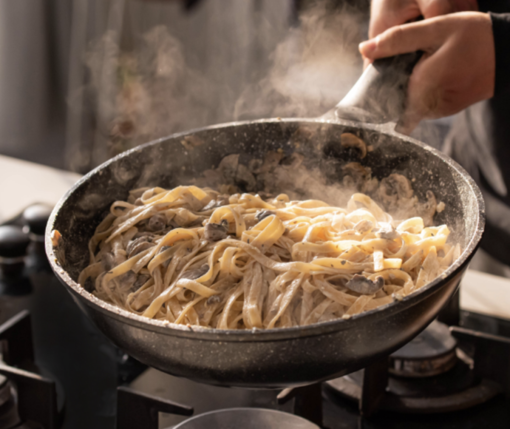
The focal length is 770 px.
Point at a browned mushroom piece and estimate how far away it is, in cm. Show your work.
Position in the image: (365, 284)
Edge pixels: (345, 284), (383, 285)
Apparent size = √((383 - 345)² + (285 - 284)²) = 38 px
Physical size ≈ 2.5 cm
Distance = focal length × physical size / apparent size = 770 × 2.5 / 38 = 50.7 cm
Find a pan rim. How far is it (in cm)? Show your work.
Position in the image: (274, 331)
Edge pixels: (60, 279), (482, 230)
Apparent size = √((482 - 60)² + (279 - 230)²) = 425 px
Physical size ≈ 23.2 cm
Distance = focal length × physical size / apparent size = 770 × 23.2 / 425 = 42.0 cm
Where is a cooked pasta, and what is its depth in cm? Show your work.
Position in the image: (257, 257)
Edge pixels: (91, 257), (455, 257)
Apparent size = 455 - 91 = 364 px
Physical size ≈ 25.1 cm
Distance = focal length × physical size / apparent size = 770 × 25.1 / 364 = 53.1 cm
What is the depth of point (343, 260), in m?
0.514
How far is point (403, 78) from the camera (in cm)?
57.8
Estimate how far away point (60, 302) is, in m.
0.682
